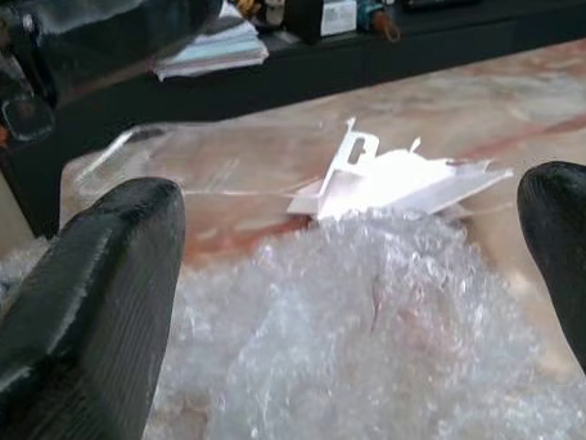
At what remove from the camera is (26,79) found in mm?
155

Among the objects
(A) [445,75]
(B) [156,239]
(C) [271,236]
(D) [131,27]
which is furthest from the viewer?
(A) [445,75]

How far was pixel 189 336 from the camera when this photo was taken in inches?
8.69

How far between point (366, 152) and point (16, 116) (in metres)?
0.241

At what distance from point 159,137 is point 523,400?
32.2 cm

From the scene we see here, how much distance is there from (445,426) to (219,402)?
0.082 meters

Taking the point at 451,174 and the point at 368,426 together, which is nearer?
the point at 368,426

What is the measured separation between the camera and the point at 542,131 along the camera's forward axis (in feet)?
1.197

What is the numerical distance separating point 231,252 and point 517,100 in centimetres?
27.2

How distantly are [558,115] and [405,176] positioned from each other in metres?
0.161

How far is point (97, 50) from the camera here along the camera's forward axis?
0.161 m

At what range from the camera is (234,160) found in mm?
371

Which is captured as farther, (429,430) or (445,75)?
(445,75)

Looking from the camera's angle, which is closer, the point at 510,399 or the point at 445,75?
the point at 510,399

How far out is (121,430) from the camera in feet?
0.217

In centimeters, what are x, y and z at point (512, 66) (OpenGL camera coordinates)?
(20.2, 14.1, -47.8)

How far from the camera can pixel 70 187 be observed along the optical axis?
1.185 ft

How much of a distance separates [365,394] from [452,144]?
0.233 m

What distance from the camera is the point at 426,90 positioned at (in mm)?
448

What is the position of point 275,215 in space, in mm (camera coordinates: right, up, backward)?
(-10, 2, -309)

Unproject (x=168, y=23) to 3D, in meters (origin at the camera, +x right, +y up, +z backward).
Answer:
(-0.041, 0.064, -0.175)

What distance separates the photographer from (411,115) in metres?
0.411

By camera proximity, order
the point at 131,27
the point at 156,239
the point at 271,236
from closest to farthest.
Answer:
the point at 156,239, the point at 131,27, the point at 271,236
